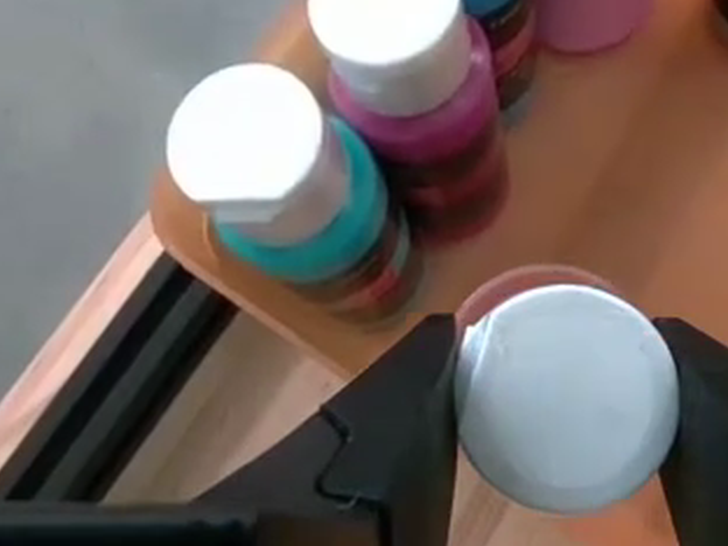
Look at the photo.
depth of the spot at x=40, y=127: 121 cm
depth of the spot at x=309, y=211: 13 cm
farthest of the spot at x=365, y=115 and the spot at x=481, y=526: The spot at x=481, y=526
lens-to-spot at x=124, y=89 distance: 119 cm
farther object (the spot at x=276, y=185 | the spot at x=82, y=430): The spot at x=82, y=430
